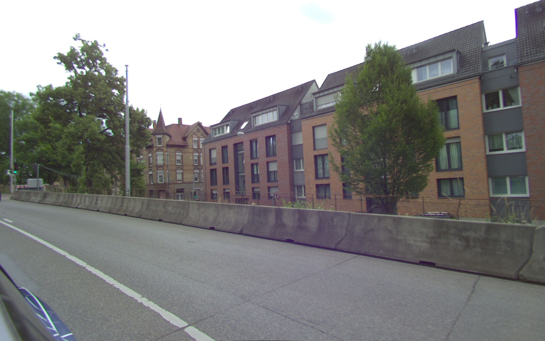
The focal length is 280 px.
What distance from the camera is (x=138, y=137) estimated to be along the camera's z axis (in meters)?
25.8

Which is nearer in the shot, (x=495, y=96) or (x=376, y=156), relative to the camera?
(x=376, y=156)

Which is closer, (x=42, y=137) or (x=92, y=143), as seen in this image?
(x=92, y=143)

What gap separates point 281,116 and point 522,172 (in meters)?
20.7

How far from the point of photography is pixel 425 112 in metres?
9.25

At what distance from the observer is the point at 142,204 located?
11970 mm

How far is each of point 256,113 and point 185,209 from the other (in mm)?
24974

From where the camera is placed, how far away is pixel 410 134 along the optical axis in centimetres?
997

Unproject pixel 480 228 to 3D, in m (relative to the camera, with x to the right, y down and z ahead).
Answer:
(13.73, 3.71, 18.33)

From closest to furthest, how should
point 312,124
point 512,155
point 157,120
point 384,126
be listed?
1. point 384,126
2. point 512,155
3. point 312,124
4. point 157,120

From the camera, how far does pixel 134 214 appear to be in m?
12.0

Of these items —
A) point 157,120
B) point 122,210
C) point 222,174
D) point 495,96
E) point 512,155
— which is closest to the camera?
point 122,210

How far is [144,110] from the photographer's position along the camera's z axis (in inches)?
1019

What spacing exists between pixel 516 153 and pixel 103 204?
24.2 metres

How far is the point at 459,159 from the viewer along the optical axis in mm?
19365

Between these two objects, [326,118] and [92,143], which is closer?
[92,143]

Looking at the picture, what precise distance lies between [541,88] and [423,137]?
1244cm

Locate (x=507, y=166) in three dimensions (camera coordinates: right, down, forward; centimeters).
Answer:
(1521, -22, 1804)

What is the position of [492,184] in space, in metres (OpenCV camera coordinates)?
(14.79, 0.95, 18.67)

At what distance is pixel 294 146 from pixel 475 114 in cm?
1577

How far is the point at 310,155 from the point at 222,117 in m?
20.8

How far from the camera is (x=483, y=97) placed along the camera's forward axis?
19.0 meters

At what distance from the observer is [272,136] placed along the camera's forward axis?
31.7 m
